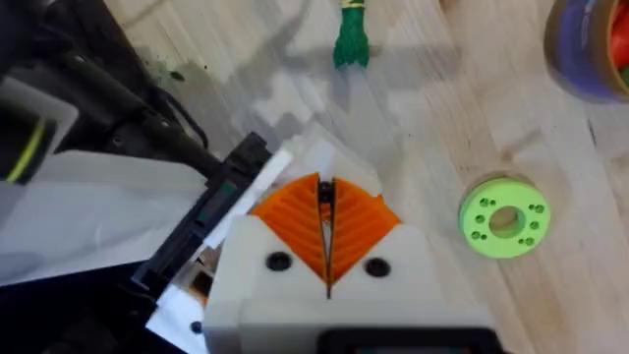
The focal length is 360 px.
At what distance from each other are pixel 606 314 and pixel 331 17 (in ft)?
1.526

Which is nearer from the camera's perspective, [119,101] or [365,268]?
[365,268]

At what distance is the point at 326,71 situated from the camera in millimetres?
362

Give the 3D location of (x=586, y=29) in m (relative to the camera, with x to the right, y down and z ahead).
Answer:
(0.204, -0.109, 0.274)

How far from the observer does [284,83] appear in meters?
0.367

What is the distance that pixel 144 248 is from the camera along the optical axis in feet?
0.640

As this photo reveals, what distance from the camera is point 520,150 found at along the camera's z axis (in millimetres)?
375

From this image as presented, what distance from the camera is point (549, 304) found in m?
0.426

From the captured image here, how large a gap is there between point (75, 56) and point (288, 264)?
0.579 feet

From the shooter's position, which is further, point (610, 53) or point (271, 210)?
point (610, 53)

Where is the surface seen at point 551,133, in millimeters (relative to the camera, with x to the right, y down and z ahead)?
(239, -40, 369)

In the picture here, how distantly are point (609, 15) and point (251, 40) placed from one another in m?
0.291

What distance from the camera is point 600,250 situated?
403 millimetres

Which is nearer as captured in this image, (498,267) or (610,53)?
(610,53)

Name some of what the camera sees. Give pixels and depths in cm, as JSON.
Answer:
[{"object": "vegetable", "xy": [351, 36], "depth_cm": 33.1}]

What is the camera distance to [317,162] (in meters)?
0.189

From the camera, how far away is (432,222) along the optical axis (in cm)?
40.3

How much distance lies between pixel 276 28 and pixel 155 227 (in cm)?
24.0
